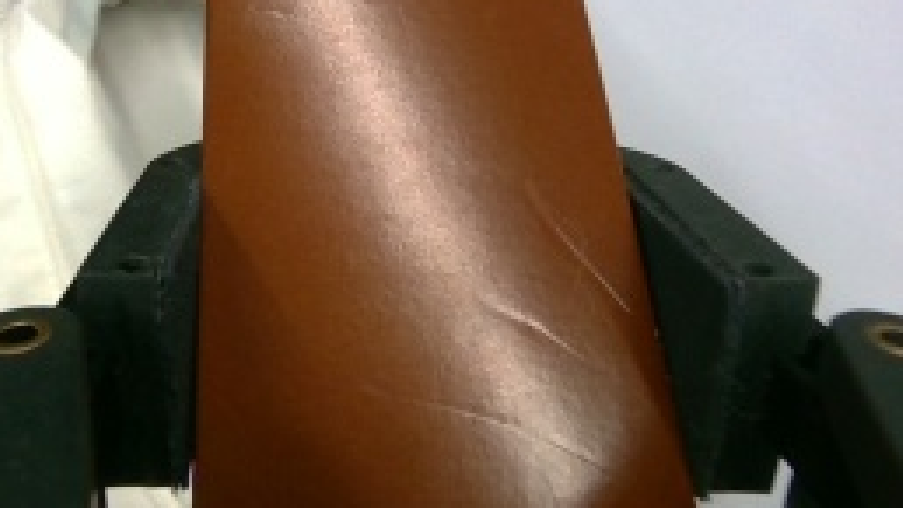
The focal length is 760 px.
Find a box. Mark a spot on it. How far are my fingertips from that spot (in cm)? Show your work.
Where the fingertips would meet: pixel (401, 194), depth: about 11.2 cm
Box: pixel (407, 166), depth: about 8.9 cm
Ahead = object depth - fingertip depth = 8.9 - 11.2 = -2.3 cm
Right of the fingertips: about -0.1 cm
Down from the fingertips: about -0.5 cm
Straight-line distance = sqrt(ahead^2 + right^2 + down^2) = sqrt((-2.3)^2 + (-0.1)^2 + (-0.5)^2) = 2.4 cm
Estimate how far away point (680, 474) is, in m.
0.076
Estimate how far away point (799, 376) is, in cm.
6.8
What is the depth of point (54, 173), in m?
0.248
